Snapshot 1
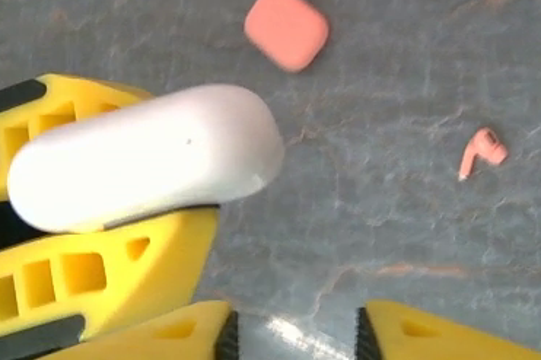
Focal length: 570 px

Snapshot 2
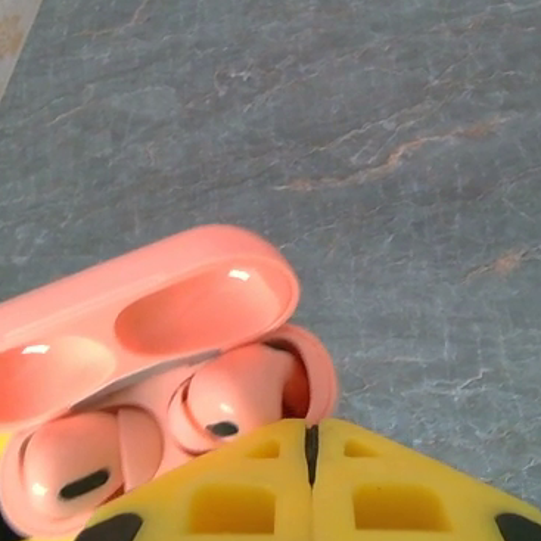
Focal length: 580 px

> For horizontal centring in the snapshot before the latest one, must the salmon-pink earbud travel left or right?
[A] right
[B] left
[B]
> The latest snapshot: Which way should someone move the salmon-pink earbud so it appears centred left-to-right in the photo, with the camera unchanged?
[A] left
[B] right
[B]
